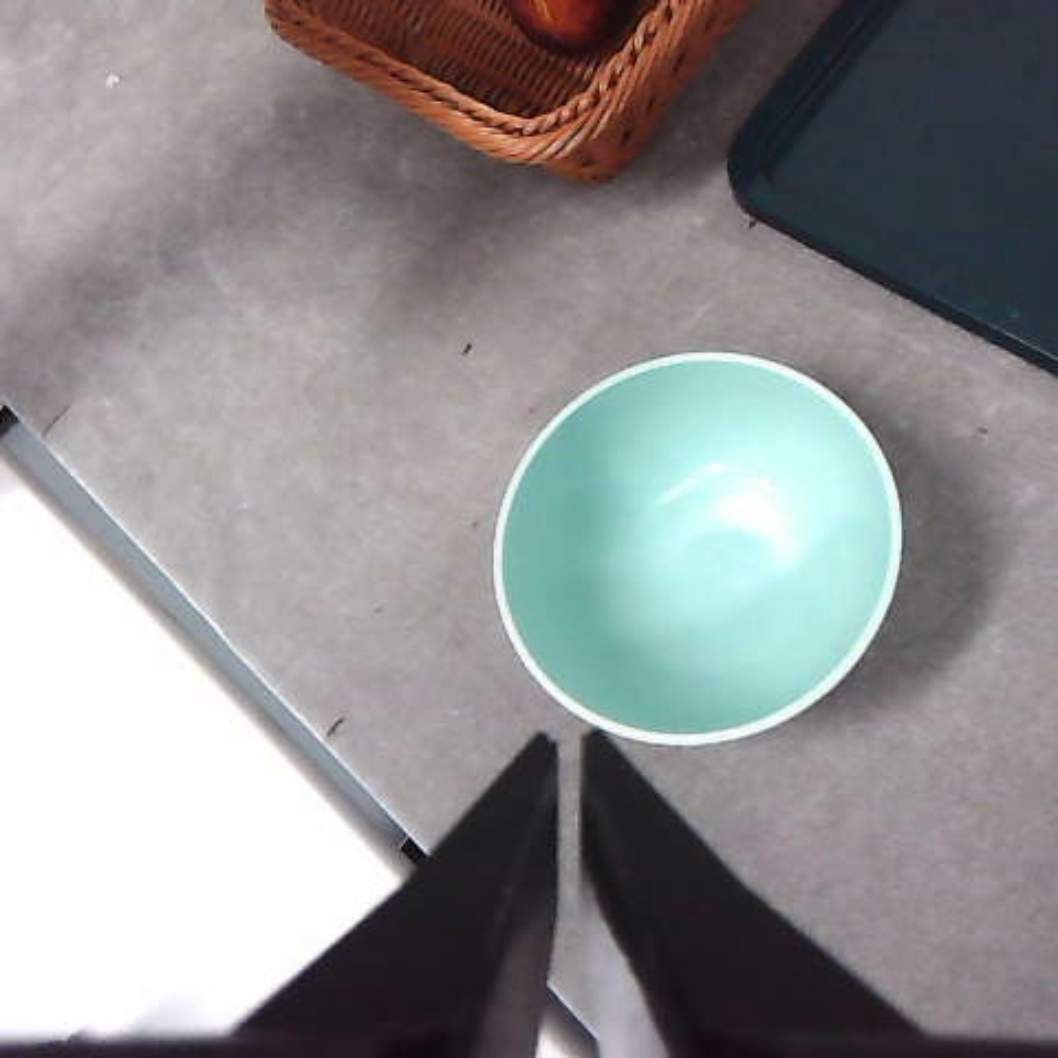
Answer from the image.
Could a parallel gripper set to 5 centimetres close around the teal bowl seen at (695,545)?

no

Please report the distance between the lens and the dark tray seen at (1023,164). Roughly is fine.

It's about 35 centimetres away.

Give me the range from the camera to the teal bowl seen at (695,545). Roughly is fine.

It's 34 centimetres away.

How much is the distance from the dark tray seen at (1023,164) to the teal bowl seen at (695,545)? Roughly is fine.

It comes to 17 centimetres.

